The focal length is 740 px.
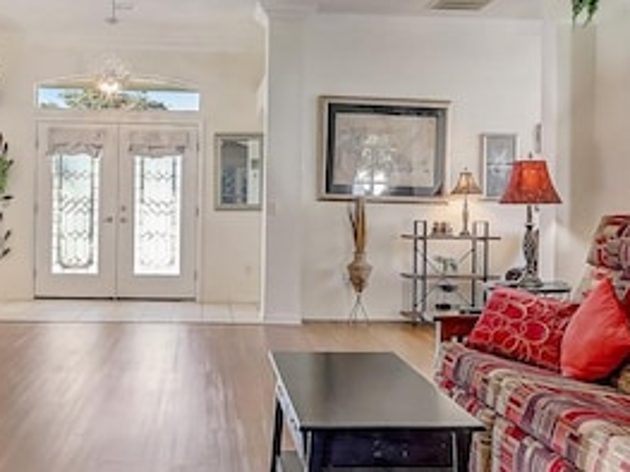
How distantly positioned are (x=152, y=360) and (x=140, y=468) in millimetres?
2057

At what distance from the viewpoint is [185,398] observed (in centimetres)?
410

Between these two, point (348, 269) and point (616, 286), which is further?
point (348, 269)

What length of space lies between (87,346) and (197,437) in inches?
92.0

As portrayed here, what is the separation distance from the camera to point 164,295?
26.5 feet

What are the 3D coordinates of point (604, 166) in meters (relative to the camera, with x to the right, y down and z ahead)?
(1.47, -0.36, 3.97)

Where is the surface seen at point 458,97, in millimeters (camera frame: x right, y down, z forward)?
(1380, -1371, 7403)

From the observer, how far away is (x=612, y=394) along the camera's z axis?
2.71 m

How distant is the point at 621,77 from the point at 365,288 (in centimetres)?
369

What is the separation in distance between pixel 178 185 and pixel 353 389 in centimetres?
600

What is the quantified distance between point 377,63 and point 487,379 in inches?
191

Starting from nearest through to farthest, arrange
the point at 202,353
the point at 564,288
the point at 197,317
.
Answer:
the point at 564,288 → the point at 202,353 → the point at 197,317

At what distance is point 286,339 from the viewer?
6090mm

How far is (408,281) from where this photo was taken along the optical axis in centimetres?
732

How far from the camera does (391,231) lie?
7.29m

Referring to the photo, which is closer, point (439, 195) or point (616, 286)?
point (616, 286)

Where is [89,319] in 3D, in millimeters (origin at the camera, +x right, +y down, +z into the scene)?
(-2062, 760, 6623)

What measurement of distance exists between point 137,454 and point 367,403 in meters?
1.41

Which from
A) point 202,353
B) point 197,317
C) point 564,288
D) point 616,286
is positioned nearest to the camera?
point 616,286

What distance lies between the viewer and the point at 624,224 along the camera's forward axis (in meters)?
3.28

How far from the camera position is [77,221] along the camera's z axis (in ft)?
26.0

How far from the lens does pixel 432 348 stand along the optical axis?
596 centimetres
